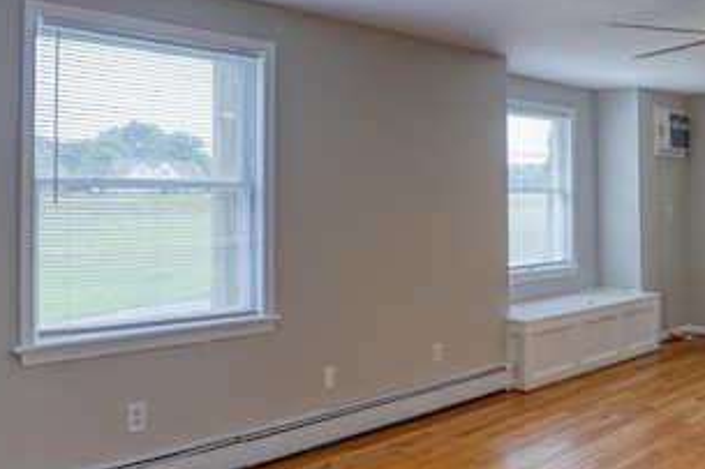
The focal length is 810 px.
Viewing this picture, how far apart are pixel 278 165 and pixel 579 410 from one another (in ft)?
8.18

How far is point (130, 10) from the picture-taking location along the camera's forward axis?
375 centimetres

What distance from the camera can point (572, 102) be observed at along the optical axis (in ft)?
22.2

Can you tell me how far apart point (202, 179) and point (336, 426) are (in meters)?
1.57

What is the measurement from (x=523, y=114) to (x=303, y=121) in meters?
2.58

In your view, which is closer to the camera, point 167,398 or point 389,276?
point 167,398

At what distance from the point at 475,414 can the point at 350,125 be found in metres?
1.98

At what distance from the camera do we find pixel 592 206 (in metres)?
7.03

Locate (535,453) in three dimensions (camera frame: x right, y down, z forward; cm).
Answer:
(98, 116, 432)

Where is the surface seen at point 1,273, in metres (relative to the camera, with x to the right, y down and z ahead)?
(-1.36, 0.14, 3.50)

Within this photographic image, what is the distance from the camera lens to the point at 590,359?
6090 millimetres

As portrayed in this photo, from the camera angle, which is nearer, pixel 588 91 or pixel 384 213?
pixel 384 213

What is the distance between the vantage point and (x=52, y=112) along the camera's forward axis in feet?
11.8

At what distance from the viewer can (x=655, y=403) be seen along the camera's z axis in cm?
518

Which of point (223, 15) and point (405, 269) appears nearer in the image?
point (223, 15)

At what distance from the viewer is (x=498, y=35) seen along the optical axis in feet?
15.6

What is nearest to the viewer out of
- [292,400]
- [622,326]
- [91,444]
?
[91,444]

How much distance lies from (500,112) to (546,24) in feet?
3.92

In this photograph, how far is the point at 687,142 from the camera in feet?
23.6

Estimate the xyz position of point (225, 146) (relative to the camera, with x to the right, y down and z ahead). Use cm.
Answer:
(-62, -45, 417)

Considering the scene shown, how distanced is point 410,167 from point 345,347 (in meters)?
1.15

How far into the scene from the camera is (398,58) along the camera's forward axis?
4843 mm

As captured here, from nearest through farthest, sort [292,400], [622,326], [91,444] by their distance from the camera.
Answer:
[91,444] < [292,400] < [622,326]
